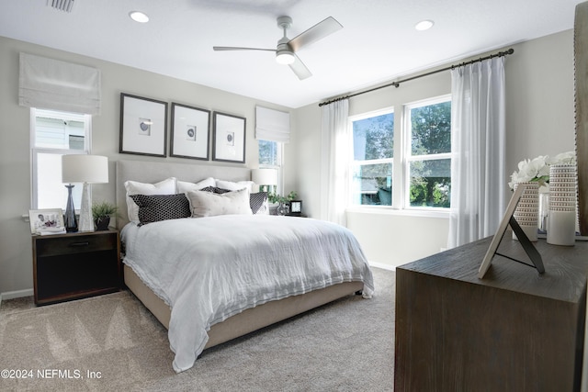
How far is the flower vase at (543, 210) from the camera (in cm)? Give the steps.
Edge pixels: (543, 192), (542, 233)
Real size ≈ 16.7 cm
Size in the image = √((543 - 542)² + (233 - 192)²) = 41 px
Focal length ≈ 300 px
Distance from the camera = focal length · real size / size in the image = 300 · 16.7 / 41 = 122.2 cm
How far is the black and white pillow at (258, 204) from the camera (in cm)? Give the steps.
Edge pixels: (259, 191), (259, 213)
Real size ≈ 29.7 cm
Size in the image = 213 - 191 = 22 px
Distance from the camera = focal length · real size / size in the image = 300 · 29.7 / 22 = 405.0 cm
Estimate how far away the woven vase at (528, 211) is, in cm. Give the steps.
Edge pixels: (532, 181), (531, 241)
Real size ≈ 21.0 cm
Size in the image = √((532 - 531)² + (241 - 181)²) = 60 px
Distance from the camera = focal length · real size / size in the image = 300 · 21.0 / 60 = 105.0 cm
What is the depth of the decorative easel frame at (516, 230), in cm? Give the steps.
Edge pixels: (527, 184), (478, 278)
Real size ≈ 23.5 cm
Size in the image = √((527 - 478)² + (278 - 184)²) = 106 px
Distance from the camera = focal length · real size / size in the image = 300 · 23.5 / 106 = 66.5 cm
